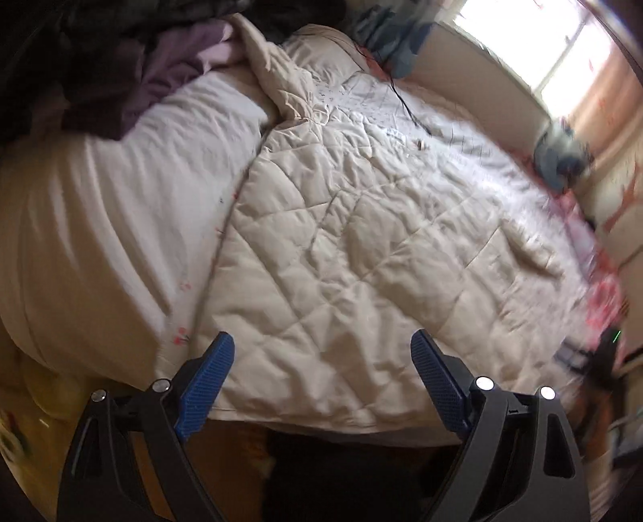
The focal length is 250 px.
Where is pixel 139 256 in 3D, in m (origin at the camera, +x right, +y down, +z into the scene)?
(-0.139, -0.010, 0.150)

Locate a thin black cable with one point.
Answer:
(406, 104)

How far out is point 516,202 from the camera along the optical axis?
2.408ft

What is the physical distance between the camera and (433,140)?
73.8cm

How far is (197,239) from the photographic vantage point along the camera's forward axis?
19.4cm

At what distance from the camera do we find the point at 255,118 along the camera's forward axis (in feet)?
0.972

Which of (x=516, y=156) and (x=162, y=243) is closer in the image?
(x=162, y=243)

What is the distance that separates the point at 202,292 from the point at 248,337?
0.054 meters

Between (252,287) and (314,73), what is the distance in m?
0.749

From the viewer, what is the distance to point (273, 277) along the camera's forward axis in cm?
22.8

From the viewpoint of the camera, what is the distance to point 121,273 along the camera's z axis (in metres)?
0.139

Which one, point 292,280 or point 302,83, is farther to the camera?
point 302,83

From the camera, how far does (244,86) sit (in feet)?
0.903

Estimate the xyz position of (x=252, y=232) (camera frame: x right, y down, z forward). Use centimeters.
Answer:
(-6.9, -3.6, 23.3)

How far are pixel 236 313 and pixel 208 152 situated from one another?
170 mm

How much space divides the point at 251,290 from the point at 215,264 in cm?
4.0

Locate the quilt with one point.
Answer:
(341, 241)

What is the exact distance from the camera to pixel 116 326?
0.469ft

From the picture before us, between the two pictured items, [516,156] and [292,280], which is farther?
[516,156]
